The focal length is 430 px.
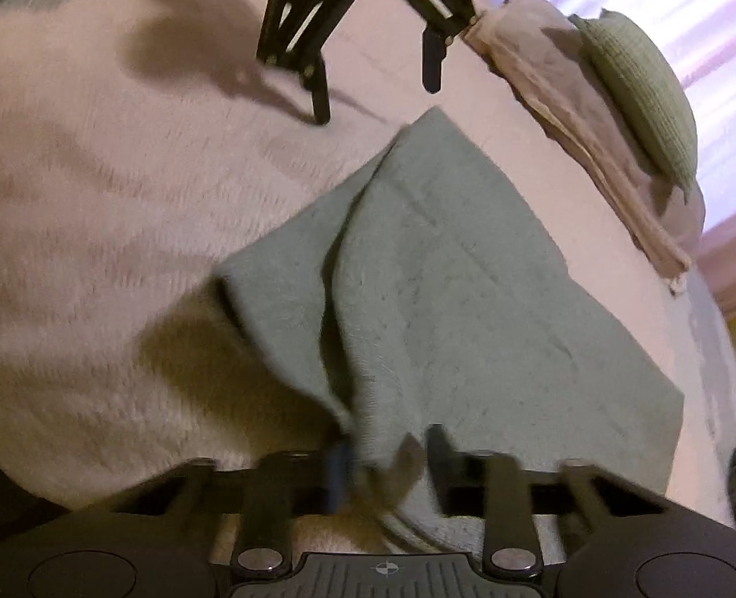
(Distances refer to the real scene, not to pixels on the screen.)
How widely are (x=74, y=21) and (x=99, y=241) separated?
0.600ft

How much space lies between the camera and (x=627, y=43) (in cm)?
67.0

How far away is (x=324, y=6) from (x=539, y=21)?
2.343 feet

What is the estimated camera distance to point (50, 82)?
16.3cm

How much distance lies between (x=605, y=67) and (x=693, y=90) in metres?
1.34

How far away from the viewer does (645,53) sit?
2.317ft

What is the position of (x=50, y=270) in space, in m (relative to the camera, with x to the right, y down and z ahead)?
(-0.121, -0.013, 0.133)

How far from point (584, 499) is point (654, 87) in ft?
3.08

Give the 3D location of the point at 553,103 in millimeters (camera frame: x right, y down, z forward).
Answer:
(337, -366, 694)

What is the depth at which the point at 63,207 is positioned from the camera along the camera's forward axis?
146mm

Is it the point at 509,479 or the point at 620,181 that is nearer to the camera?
the point at 509,479

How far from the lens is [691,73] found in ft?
4.58

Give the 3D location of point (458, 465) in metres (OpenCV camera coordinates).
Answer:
(0.021, 0.039, 0.096)

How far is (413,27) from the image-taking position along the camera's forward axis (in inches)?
21.95

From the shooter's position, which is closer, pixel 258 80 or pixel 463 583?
pixel 463 583

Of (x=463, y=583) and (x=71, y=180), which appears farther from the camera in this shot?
(x=71, y=180)

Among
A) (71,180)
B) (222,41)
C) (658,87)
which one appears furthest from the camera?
(658,87)

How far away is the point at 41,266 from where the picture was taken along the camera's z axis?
0.430ft

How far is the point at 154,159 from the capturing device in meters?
0.19

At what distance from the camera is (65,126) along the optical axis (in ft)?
0.53

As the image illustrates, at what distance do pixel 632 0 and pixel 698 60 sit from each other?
1.352 feet

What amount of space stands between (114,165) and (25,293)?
77 mm

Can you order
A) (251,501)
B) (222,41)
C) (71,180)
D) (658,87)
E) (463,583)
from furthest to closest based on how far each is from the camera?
(658,87), (222,41), (71,180), (251,501), (463,583)
